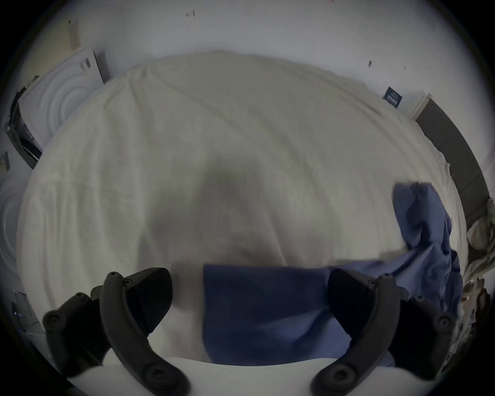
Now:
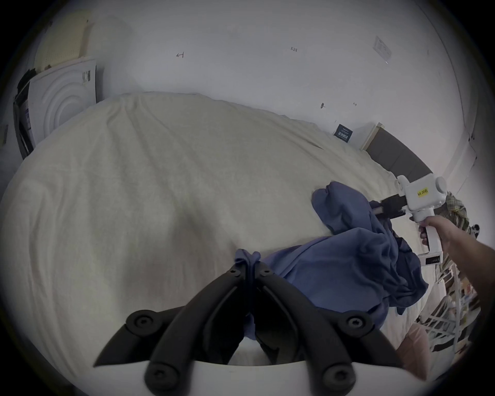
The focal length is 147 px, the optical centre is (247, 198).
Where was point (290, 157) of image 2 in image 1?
[360, 129]
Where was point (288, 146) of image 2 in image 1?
[351, 112]
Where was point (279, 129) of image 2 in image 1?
[332, 87]
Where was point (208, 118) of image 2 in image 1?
[239, 74]
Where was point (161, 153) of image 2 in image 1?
[172, 133]
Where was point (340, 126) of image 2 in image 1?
[389, 89]
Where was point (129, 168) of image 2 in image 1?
[127, 168]
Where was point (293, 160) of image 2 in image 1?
[364, 135]
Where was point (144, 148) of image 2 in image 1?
[149, 129]
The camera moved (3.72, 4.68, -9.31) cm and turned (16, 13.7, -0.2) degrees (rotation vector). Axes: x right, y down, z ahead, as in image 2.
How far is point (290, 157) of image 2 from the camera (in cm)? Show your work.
Same point in image 1: (360, 129)
Lens distortion: too large to triangulate
Depth ≈ 35.6 cm
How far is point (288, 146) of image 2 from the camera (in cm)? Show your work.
Same point in image 1: (351, 112)
Lens distortion: too large to triangulate
Depth ≈ 40.3 cm
